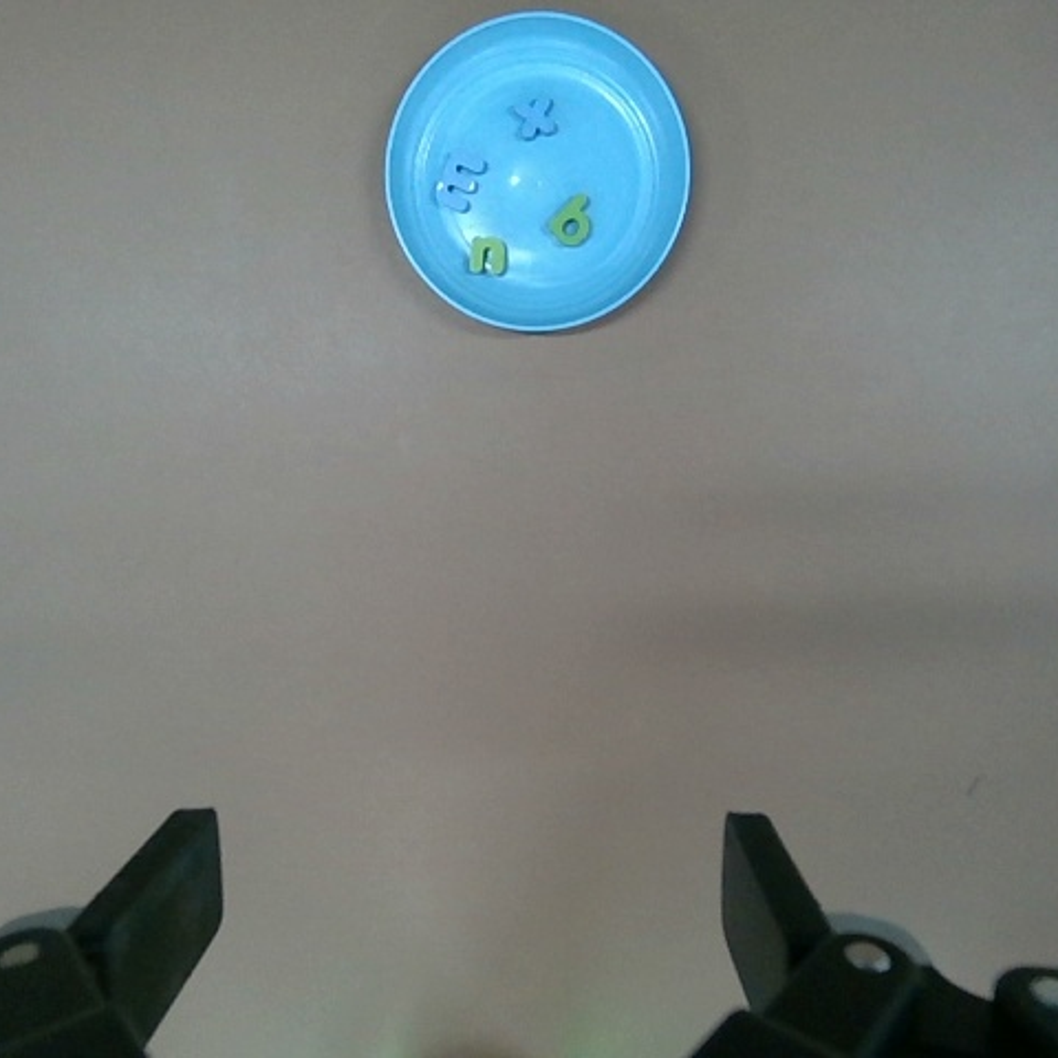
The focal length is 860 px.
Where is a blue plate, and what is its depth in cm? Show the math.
Location: (589, 111)
Edge pixels: (384, 171), (691, 171)
Apparent size = 691 - 384 = 307 px
Real size ≈ 20.0 cm
Distance from the camera = focal length * real size / apparent size = 860 * 20.0 / 307 = 56.0 cm
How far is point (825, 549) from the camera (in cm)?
61.6
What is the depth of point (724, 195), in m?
0.578
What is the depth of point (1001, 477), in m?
0.604
